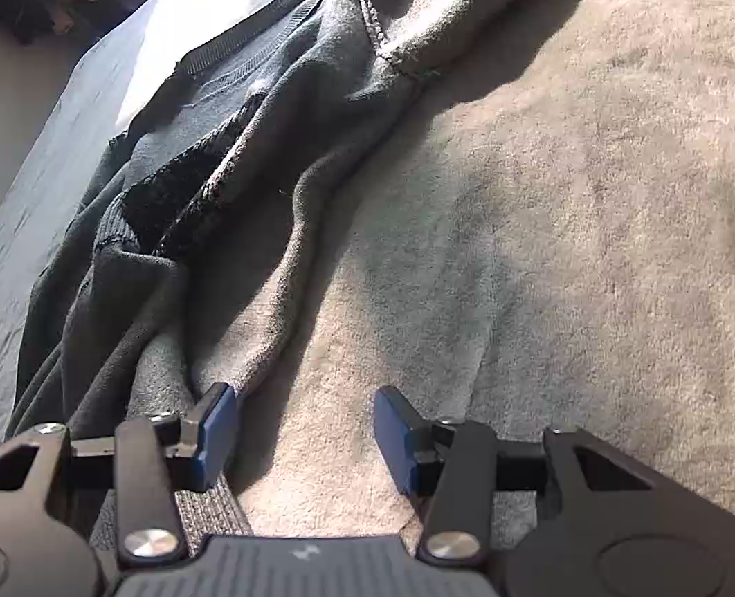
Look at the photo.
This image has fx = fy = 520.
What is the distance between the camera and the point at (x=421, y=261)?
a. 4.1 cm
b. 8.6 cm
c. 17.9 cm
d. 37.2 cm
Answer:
c
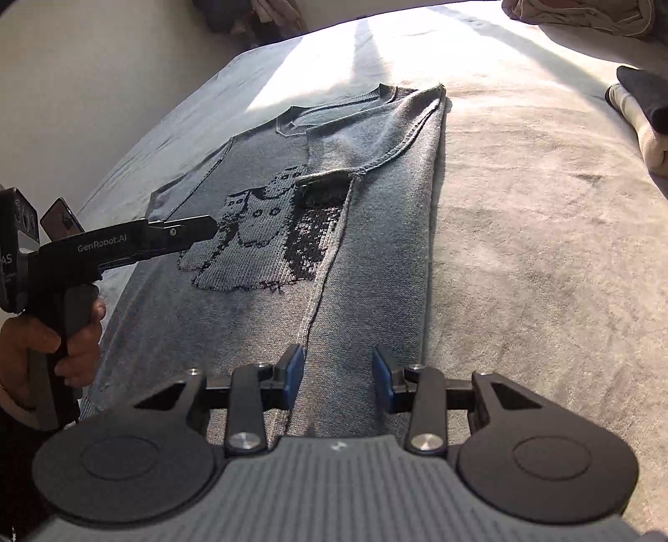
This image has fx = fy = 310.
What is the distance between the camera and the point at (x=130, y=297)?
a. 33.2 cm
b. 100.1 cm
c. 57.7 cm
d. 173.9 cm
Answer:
a
